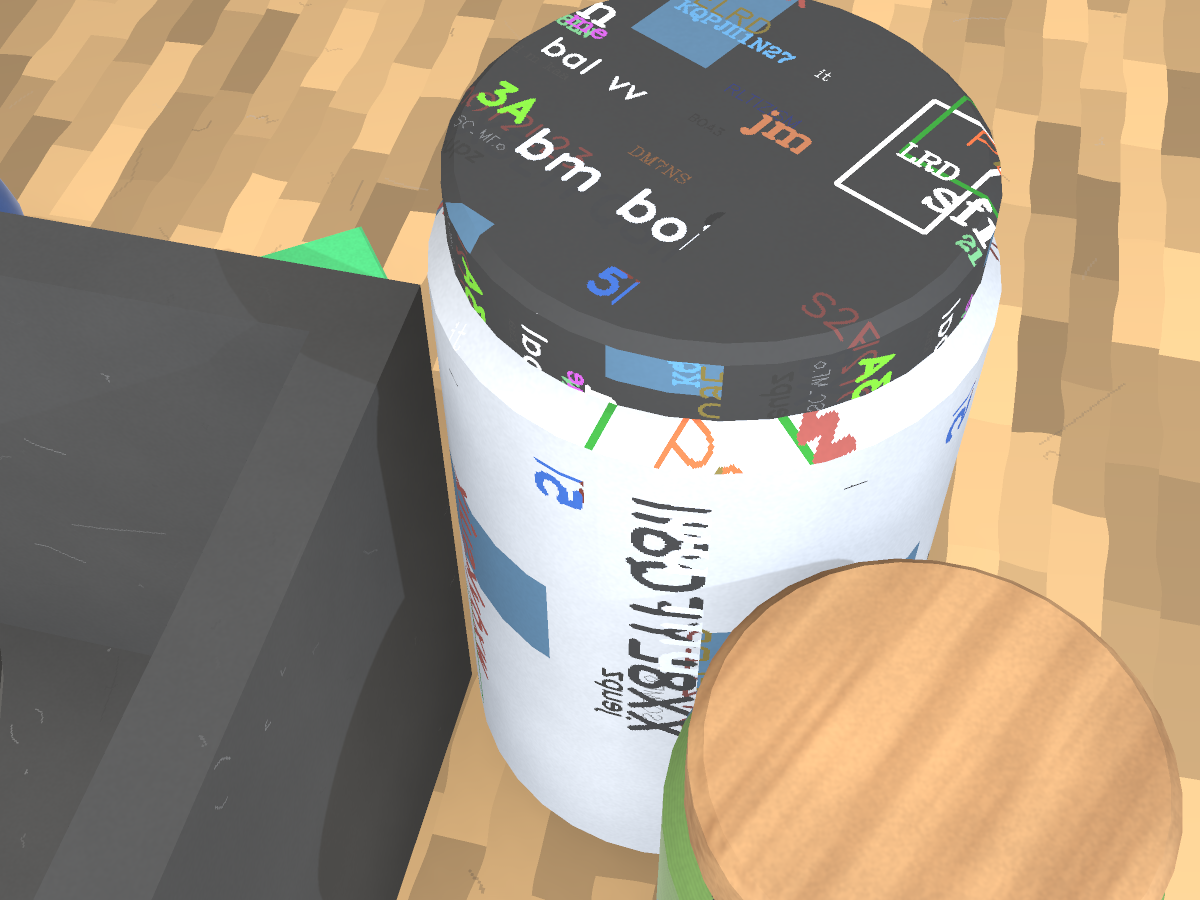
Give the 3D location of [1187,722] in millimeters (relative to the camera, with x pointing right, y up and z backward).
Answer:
(125, -58, -328)

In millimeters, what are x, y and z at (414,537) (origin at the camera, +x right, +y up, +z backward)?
(-32, -15, -267)

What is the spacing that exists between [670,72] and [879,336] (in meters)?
0.057

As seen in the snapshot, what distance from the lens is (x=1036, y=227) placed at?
422 millimetres

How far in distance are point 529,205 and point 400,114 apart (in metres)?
0.255

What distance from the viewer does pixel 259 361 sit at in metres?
0.245

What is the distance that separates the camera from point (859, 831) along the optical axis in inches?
7.69

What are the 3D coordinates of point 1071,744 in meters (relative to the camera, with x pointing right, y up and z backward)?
(0.062, -0.039, -0.203)

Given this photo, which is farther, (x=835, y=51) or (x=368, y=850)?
(x=368, y=850)

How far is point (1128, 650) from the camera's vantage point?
339 millimetres

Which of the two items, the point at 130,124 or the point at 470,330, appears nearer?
the point at 470,330

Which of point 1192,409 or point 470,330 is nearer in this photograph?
point 470,330

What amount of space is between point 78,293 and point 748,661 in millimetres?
119

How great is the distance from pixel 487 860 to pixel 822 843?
0.130 metres

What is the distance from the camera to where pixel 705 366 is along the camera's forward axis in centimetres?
19.6

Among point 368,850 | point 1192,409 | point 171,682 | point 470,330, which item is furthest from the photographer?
point 1192,409

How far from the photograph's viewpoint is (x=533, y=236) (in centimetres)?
20.7

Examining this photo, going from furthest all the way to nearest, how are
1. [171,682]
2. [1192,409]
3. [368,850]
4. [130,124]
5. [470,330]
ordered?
1. [130,124]
2. [1192,409]
3. [368,850]
4. [470,330]
5. [171,682]

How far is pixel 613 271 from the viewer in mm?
203

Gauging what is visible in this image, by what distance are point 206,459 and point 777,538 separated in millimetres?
107

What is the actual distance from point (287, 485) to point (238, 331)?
0.035 meters

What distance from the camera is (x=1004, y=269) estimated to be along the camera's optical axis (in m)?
0.412

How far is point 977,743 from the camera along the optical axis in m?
0.203
